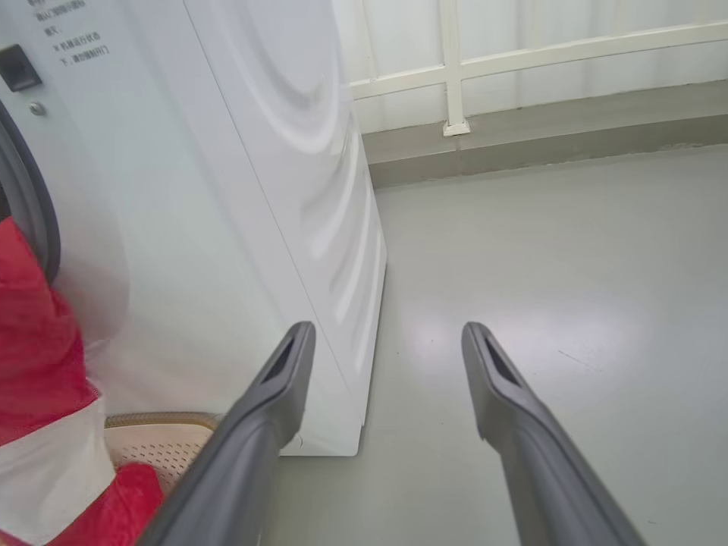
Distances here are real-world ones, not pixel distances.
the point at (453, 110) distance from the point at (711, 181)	587 millimetres.
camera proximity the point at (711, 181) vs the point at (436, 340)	The point at (436, 340).
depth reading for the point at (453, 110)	963 millimetres.
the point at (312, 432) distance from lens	404 millimetres.
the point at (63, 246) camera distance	298 millimetres.
